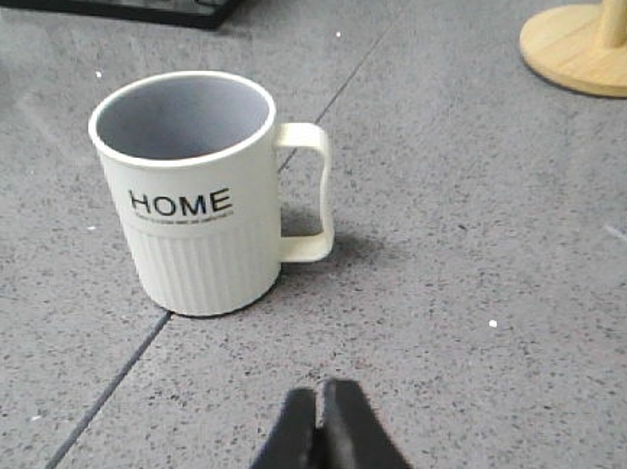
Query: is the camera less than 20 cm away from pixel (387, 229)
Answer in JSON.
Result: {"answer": false}
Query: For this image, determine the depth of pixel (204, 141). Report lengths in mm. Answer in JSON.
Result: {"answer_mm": 365}
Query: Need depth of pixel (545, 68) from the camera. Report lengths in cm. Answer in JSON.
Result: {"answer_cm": 52}
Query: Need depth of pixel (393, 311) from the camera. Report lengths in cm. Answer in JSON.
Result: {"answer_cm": 36}
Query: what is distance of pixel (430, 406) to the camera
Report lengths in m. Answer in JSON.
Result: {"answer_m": 0.31}
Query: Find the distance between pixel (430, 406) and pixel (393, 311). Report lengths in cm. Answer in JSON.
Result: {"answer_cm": 6}
